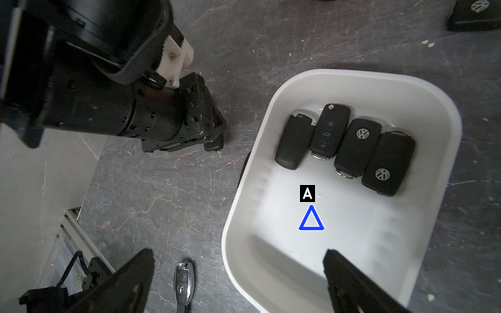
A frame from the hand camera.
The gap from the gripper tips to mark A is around 15.9cm.
